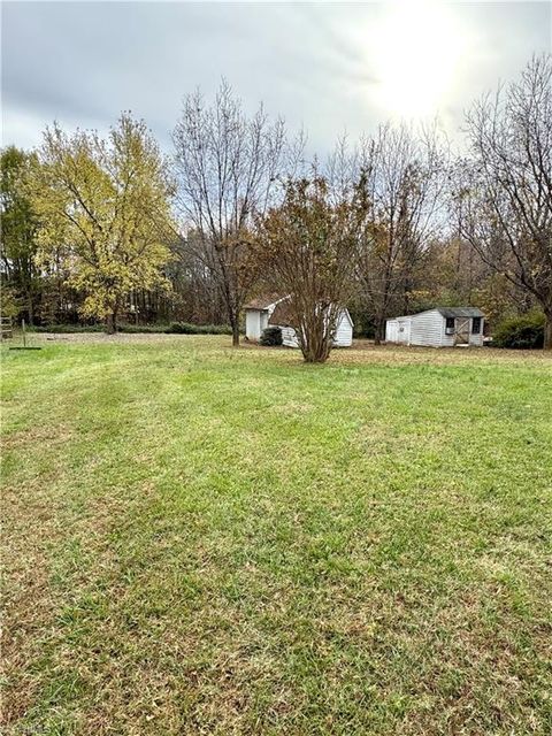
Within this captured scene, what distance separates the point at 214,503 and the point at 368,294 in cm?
1597

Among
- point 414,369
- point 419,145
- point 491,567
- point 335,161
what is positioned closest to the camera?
point 491,567

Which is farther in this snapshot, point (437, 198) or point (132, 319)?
point (132, 319)

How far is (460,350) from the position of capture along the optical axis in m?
16.2

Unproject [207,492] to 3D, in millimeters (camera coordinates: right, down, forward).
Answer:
(-477, 869, 2932)

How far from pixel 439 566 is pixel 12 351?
42.1ft

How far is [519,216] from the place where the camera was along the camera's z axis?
15.1 meters

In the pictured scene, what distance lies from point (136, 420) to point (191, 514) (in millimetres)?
2202

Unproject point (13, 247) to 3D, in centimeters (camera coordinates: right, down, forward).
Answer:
(-1365, -624, 2186)

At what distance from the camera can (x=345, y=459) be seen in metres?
3.38

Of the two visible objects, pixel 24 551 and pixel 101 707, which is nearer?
pixel 101 707

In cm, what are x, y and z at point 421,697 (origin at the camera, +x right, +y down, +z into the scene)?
(53, 120, 153)

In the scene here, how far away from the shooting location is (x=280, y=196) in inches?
392

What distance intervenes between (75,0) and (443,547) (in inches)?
217

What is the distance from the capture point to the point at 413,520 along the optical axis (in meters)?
2.52

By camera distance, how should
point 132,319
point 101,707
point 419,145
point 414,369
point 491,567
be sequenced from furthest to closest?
1. point 132,319
2. point 419,145
3. point 414,369
4. point 491,567
5. point 101,707

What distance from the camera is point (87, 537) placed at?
8.37 feet

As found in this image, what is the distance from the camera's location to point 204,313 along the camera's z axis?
27312 millimetres

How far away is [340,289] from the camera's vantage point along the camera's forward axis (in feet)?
30.1

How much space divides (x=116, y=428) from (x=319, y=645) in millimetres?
3274

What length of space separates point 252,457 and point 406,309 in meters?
19.7

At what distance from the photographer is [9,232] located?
21.8 m

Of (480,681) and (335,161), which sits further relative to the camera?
(335,161)
